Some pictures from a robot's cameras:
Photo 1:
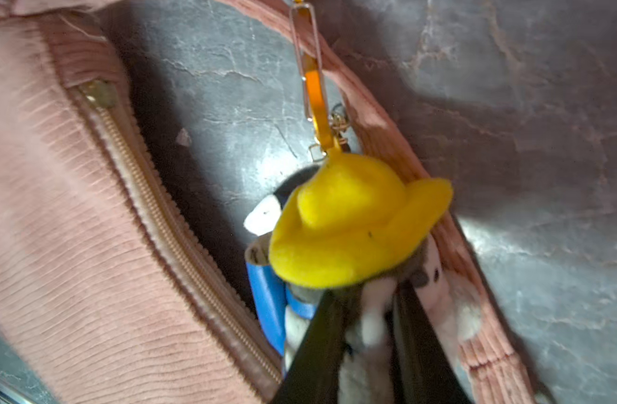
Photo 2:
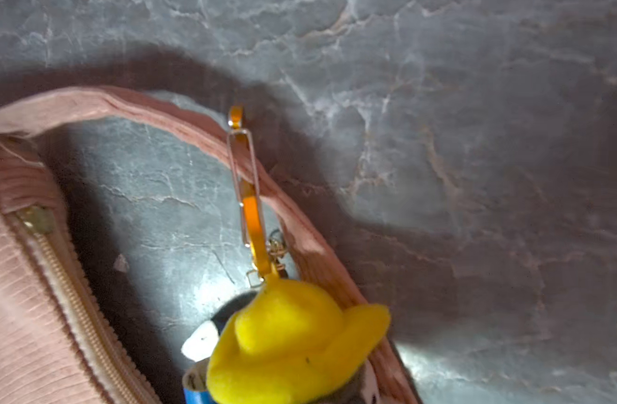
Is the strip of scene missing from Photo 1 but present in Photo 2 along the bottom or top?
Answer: top
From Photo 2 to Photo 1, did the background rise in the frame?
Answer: yes
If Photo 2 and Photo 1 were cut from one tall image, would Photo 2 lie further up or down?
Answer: up
